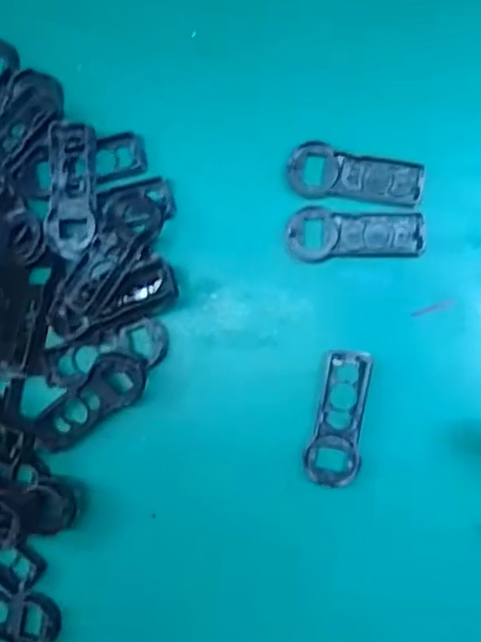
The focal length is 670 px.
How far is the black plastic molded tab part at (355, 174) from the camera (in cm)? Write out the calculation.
Opposite edges: (286, 165), (422, 188)
Actual size ≈ 5.6 cm
Apparent size = sqrt((422 - 286)^2 + (188 - 165)^2) = 138 px
Depth = focal length * actual size / apparent size = 670 * 5.6 / 138 = 27.2 cm
